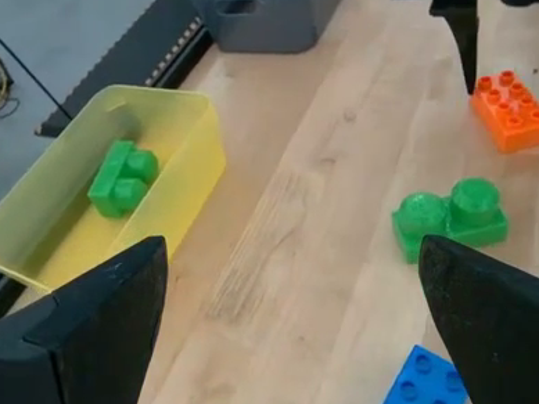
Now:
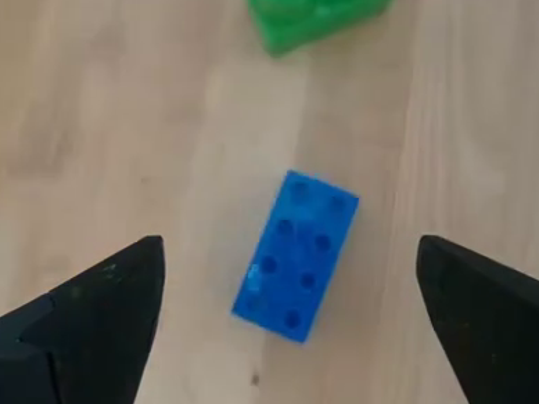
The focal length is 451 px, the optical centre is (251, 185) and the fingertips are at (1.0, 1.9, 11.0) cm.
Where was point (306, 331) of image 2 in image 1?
out of view
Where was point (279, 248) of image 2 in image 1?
[402, 403]
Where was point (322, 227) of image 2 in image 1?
[439, 394]
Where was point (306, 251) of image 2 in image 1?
out of view
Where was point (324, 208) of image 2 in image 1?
[442, 380]
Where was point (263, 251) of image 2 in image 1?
out of view
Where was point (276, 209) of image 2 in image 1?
[401, 373]
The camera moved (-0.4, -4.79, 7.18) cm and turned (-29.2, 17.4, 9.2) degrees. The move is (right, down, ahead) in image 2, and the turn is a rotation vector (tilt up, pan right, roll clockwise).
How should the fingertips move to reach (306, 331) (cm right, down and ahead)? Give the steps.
In image 1: out of view, so can't triangulate
Depth ≈ 17.3 cm
Right of the camera = (x - centre x) * depth / focal length = (306 - 251) * 17.3 / 451 = 2.1 cm
Down from the camera = (y - centre y) * depth / focal length = (331 - 185) * 17.3 / 451 = 5.6 cm
Offset = (right, down, depth) - fingertips = (2.1, 5.6, 17.3) - (1.0, 1.9, 11.0) = (1.1, 3.7, 6.3) cm
Is that point where the fingertips would close? no
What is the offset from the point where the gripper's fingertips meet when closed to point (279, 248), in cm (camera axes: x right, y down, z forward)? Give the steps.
In image 1: (402, 403)
Lens distortion: small
With the camera's turn undone = (402, 403) rotated by (29.2, -17.4, -9.2) degrees = (262, 141)
Shift in y = 141 - 248 = -107 px
Pixels from centre = 141 - 185 = -44 px
Depth = (focal length * move down - pixels from centre * move ahead) / shift = (451 * (-4.79) - (-44) * 7.18) / (-107) = (-2160.29 - (-315.92)) / (-107) = -1844.37 / (-107) = 17.2 cm
Right of the camera = (x - centre x) * depth / focal length = (279 - 251) * 17.2 / 451 = 1.1 cm
Down from the camera = (y - centre y) * depth / focal length = (248 - 185) * 17.2 / 451 = 2.4 cm
Offset = (right, down, depth) - fingertips = (1.1, 2.4, 17.2) - (1.0, 1.9, 11.0) = (0.1, 0.5, 6.2) cm
Is that point where the fingertips would close? no
